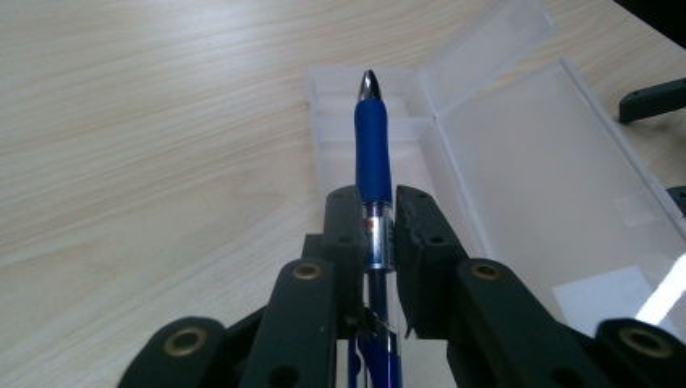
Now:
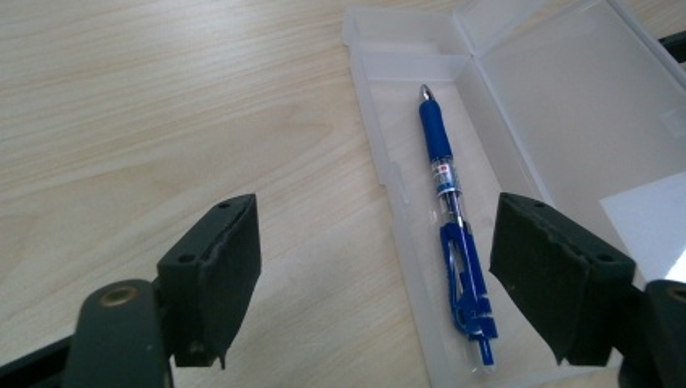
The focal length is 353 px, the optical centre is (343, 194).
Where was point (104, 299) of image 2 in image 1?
on the gripper
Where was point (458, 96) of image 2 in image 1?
[422, 156]
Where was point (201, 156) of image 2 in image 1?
[144, 233]
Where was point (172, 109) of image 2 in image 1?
[119, 180]
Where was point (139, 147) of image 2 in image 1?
[80, 225]
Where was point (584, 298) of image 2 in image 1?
on the gripper
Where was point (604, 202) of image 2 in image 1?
[557, 290]
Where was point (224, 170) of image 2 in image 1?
[166, 249]
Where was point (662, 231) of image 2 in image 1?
hidden
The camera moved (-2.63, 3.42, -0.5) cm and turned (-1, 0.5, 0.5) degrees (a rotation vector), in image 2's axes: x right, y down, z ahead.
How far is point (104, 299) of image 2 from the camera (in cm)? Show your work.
In image 1: it moves with the camera, so can't triangulate
Depth ~ 6.3 cm
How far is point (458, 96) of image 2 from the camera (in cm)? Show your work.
In image 1: (422, 156)
Lens distortion: small
With the camera's turn undone = (422, 156) rotated by (1, -0.5, -0.5) degrees = (419, 149)
Disparity in y = 149 - 96 = 53 px
Pixels from centre = 149 - 194 = -45 px
Depth = (focal length * move down - pixels from centre * move ahead) / disparity = (353 * 3.42 - (-45) * (-0.5)) / 53 = (1207.26 - 22.5) / 53 = 1184.76 / 53 = 22.4 cm
